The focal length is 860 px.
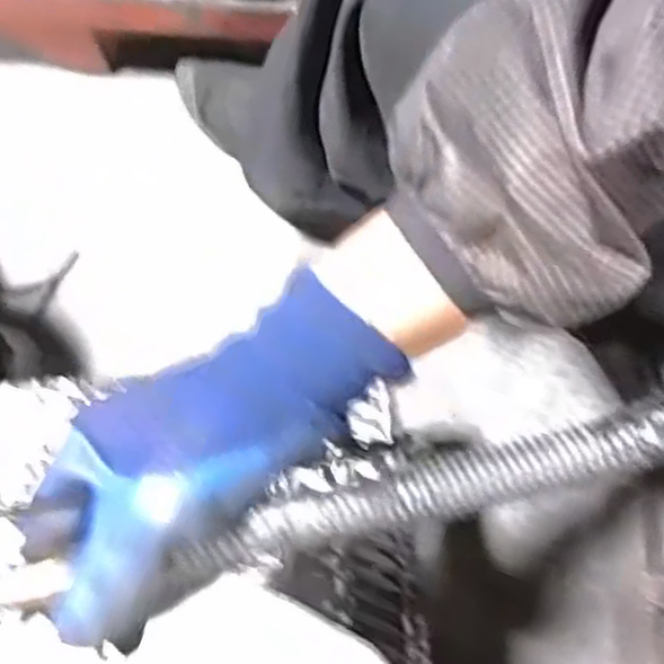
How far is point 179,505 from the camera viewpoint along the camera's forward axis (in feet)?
0.900

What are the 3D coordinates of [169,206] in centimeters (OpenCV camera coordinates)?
(-15.1, -11.7, 78.1)

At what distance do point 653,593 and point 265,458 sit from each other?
1.535ft

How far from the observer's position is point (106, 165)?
808 millimetres

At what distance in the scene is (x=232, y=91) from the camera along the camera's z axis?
770 mm

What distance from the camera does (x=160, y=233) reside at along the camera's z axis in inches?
30.40

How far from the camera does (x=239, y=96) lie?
76.8 cm

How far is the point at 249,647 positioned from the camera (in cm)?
30.4

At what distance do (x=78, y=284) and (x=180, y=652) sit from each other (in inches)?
20.25

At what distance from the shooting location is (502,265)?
11.09 inches

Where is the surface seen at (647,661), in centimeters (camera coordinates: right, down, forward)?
(22.8, 23.6, 65.6)

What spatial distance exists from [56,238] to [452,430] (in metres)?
0.397

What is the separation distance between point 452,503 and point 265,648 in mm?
81

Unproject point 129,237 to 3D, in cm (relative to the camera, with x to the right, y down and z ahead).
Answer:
(-18.7, -8.8, 77.6)

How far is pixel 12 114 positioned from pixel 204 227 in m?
0.246

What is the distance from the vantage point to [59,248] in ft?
2.555

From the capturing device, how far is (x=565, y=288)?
0.279 meters
